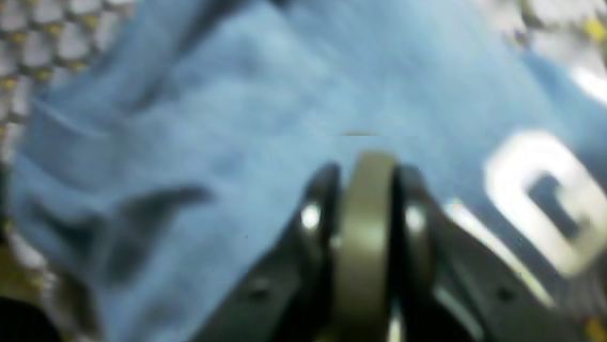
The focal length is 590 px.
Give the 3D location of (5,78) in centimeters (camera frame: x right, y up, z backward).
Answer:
(-16.3, 4.9, -36.2)

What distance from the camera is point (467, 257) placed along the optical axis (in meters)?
0.09

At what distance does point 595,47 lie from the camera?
0.20 meters

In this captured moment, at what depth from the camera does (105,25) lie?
334 millimetres

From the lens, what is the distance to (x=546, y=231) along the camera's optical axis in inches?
5.11

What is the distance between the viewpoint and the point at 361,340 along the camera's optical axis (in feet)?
0.29

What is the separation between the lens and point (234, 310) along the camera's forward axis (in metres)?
0.08

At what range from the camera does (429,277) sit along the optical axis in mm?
87

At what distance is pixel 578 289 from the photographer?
17.2cm

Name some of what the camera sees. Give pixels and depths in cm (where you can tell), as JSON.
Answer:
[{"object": "T-shirt", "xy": [259, 77]}, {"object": "white letter", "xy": [549, 206], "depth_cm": 13.0}]
